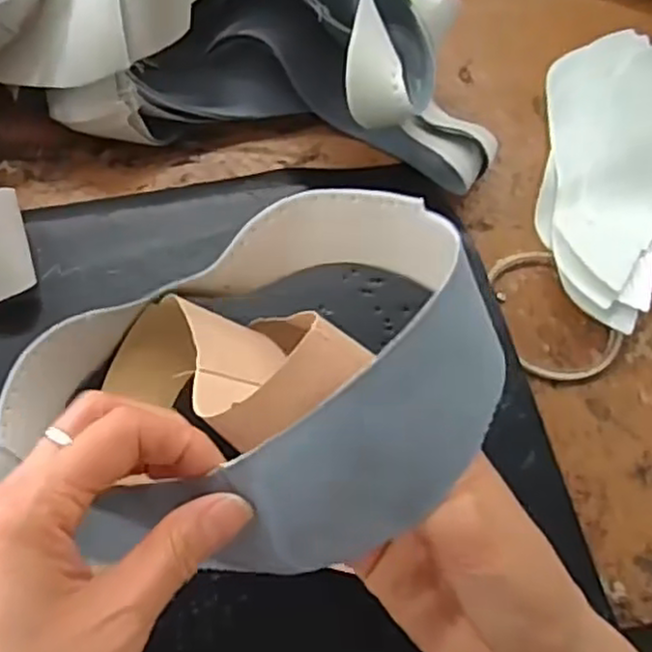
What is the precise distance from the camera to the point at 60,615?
195 millimetres

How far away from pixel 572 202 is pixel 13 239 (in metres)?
0.359

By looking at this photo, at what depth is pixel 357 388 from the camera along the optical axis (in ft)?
0.795

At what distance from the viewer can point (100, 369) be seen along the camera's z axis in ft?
1.221

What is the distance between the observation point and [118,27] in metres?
0.373

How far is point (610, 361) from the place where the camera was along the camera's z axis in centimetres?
46.8

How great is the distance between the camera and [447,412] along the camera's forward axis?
262 mm

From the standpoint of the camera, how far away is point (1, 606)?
0.617 feet

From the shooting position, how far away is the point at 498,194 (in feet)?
1.642

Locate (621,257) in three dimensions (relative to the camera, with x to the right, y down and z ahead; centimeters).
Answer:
(17.1, -4.4, 45.9)

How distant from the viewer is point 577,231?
0.478 m

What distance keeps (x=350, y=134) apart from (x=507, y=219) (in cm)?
12.0

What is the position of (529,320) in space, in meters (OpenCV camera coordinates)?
(0.122, -0.006, 0.471)

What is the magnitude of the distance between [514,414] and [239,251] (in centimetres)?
18.3

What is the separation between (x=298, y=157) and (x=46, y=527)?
0.344 meters

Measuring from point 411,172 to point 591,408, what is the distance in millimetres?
190

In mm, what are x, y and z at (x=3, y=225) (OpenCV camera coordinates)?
(-185, -58, 368)
